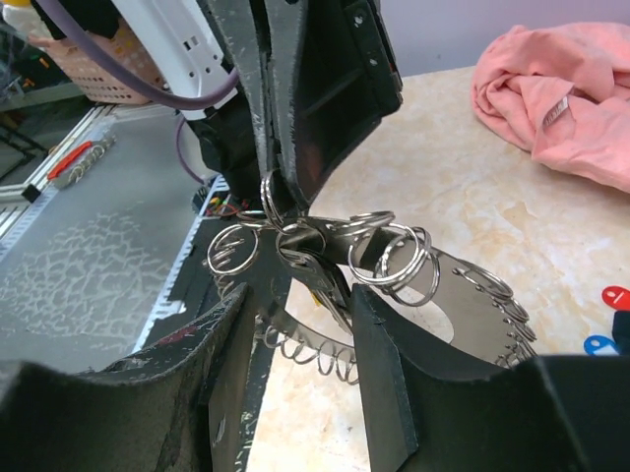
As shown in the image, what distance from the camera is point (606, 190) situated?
0.400 m

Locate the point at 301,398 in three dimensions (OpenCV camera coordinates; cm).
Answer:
(-1.2, 14.6, 35.0)

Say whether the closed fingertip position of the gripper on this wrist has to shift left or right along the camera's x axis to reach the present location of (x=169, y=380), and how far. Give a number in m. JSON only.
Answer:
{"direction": "left", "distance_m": 0.020}

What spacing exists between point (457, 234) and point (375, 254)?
30.6cm

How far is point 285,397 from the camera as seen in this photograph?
0.355 m

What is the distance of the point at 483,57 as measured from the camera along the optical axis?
0.524 m

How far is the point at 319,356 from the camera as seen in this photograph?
370 millimetres

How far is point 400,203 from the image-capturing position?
0.470 meters

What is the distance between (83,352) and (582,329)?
1.687ft

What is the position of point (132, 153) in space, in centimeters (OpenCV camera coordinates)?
(-34.5, -16.2, 72.5)

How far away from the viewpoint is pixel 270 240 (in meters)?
0.146

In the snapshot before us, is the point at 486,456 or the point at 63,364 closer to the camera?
the point at 486,456

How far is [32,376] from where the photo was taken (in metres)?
0.034

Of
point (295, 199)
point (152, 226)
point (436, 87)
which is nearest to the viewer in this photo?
point (295, 199)

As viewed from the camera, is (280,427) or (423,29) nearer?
(280,427)

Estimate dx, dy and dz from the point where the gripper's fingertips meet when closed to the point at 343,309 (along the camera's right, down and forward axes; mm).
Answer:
(15, 8, 4)

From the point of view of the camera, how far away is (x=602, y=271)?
34.7 cm

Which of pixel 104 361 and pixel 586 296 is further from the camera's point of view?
pixel 104 361

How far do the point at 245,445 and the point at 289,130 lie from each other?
306 mm

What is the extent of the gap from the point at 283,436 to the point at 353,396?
0.069 m

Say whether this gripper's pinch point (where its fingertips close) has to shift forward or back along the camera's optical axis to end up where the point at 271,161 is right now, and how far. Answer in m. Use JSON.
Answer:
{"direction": "back", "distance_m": 0.018}

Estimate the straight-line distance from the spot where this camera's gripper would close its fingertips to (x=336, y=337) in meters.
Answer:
0.243

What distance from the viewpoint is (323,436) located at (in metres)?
0.325

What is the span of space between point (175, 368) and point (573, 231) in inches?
16.60

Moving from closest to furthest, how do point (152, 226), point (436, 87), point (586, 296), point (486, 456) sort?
point (486, 456)
point (586, 296)
point (152, 226)
point (436, 87)

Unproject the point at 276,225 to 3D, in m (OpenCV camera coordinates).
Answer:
(-0.013, -0.005, 0.134)

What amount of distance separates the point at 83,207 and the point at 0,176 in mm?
2795
